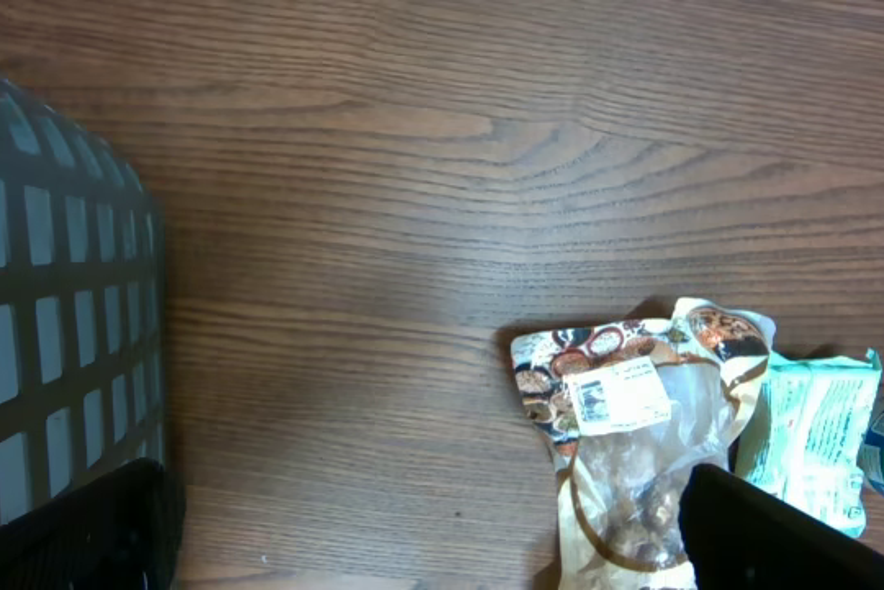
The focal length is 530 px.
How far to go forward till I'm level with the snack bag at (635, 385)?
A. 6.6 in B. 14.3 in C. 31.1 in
A.

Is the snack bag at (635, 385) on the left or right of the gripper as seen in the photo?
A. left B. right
B.

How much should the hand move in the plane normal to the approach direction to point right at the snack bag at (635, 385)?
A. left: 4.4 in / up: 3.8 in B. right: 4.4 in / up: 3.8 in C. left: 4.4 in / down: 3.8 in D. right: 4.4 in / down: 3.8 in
D.

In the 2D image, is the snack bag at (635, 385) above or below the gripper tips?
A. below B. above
B.

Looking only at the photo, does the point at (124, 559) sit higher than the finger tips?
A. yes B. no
B.

